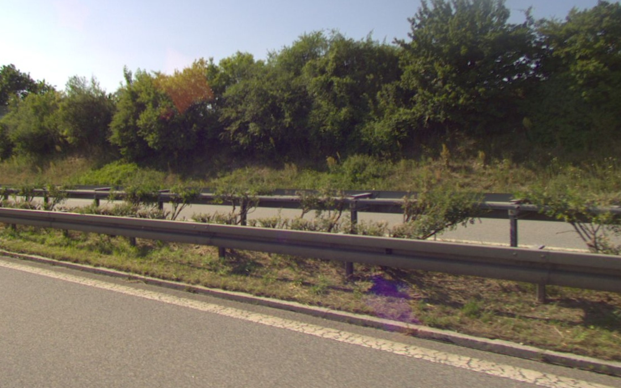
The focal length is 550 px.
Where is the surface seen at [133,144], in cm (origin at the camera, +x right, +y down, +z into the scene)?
(-1189, -318, 3569)

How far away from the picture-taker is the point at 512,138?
23.9 m

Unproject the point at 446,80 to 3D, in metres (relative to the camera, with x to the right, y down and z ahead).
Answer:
(5.93, -4.94, 25.76)

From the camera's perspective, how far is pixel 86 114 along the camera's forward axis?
39.6 m

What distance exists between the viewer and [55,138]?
43.6 m

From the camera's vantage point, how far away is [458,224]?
11.0 metres

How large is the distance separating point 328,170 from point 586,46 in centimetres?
1104

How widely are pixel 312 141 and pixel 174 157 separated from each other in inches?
378

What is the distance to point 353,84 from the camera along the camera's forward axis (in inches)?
1087

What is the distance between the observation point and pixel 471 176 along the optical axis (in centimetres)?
2293

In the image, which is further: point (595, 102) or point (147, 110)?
point (147, 110)

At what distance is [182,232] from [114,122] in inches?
1231

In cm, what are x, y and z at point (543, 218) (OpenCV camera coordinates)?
(263, 27, 694)

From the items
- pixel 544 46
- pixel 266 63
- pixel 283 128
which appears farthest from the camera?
pixel 266 63

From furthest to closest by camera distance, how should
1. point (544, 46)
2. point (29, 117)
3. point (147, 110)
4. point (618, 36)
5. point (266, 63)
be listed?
1. point (29, 117)
2. point (147, 110)
3. point (266, 63)
4. point (544, 46)
5. point (618, 36)

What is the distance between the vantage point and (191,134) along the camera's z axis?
106 feet

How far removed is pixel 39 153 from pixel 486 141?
122 feet

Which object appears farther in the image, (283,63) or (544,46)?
(283,63)

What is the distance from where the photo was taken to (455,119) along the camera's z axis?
24.0 m

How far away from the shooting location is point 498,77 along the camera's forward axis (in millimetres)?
23804

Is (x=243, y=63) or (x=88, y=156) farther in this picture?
(x=88, y=156)

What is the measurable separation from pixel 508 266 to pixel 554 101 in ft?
61.9

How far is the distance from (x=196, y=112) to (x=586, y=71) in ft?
67.7
